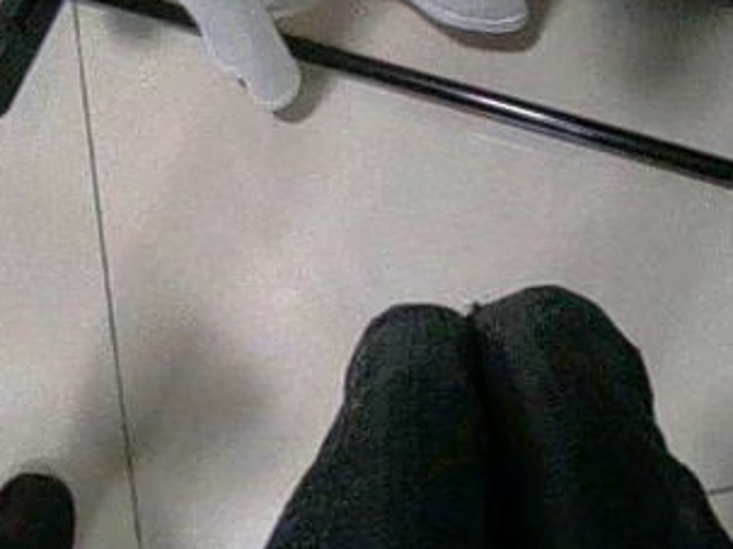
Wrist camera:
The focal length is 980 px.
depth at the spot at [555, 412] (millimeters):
73
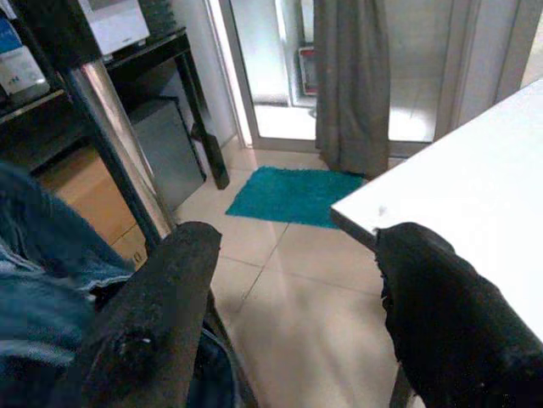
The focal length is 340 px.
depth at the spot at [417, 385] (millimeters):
78
